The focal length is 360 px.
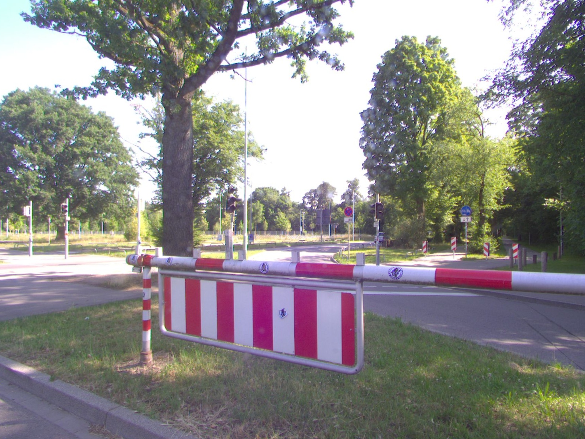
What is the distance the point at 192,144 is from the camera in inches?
421

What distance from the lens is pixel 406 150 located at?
108ft

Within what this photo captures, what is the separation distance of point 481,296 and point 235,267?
9.71 m

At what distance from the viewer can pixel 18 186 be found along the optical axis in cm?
4189

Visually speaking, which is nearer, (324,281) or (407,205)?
(324,281)

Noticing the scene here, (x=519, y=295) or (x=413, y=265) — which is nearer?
(x=519, y=295)

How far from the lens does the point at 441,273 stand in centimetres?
1508

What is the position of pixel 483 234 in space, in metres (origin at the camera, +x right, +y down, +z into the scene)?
(13.93, 1.05, 25.87)

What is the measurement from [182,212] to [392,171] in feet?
118

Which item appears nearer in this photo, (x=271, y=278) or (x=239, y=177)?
(x=271, y=278)

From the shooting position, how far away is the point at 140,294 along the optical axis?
8.34 metres

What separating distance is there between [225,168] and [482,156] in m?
18.8

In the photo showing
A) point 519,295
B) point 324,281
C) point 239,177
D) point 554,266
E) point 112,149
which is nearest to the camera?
point 519,295

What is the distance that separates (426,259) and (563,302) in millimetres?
13630

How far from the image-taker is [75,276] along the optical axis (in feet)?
38.3

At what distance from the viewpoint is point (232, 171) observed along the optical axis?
29742 mm

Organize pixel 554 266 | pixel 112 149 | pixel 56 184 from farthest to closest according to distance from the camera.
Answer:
pixel 56 184 → pixel 112 149 → pixel 554 266

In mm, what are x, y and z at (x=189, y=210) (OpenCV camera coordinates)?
(-3019, -253, 10678)

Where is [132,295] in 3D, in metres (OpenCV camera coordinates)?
(-3.67, 1.68, 8.31)

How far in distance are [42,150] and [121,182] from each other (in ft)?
32.9

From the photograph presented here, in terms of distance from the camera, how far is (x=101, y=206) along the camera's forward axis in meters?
48.3

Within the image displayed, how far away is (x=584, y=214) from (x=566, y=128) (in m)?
6.20

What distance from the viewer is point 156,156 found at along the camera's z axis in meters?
32.6
